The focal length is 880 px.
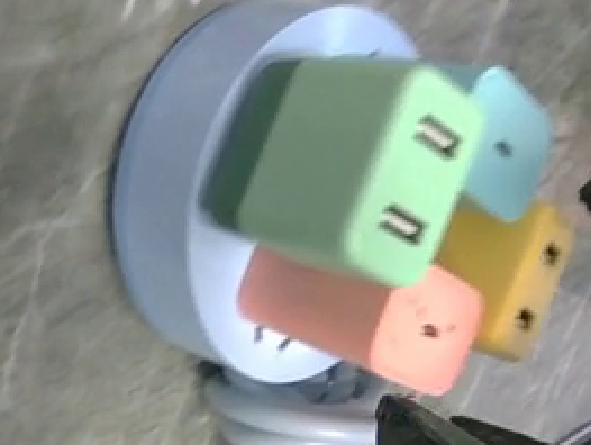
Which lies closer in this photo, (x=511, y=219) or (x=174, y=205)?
(x=174, y=205)

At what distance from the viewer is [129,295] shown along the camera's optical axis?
0.781 ft

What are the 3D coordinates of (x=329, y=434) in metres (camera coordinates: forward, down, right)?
(0.244, 0.059, 0.009)

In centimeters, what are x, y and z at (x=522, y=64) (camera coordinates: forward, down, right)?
(36.4, -6.0, 8.6)

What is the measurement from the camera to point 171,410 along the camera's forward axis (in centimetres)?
26.9

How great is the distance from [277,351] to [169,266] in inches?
1.55

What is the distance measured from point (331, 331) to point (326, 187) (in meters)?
0.042

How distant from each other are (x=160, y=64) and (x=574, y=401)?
429 mm

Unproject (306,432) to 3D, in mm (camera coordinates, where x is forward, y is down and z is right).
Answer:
(244, 59, 3)

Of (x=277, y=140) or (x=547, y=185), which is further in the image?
(x=547, y=185)

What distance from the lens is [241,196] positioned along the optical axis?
191 mm

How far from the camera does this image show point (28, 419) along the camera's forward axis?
8.83 inches

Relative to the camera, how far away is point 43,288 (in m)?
0.215

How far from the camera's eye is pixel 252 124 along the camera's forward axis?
19.6 cm

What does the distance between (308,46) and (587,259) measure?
0.323 meters

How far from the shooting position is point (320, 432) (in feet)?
0.799

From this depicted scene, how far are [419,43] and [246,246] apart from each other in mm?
124

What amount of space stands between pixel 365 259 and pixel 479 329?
2.80 inches

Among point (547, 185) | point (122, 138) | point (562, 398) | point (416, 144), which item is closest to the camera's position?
point (416, 144)

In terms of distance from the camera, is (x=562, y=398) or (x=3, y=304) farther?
(x=562, y=398)

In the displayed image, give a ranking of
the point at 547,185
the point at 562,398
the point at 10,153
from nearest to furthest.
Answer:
the point at 10,153
the point at 547,185
the point at 562,398

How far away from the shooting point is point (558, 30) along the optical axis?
0.377 meters

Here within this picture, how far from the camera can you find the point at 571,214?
1.495 feet
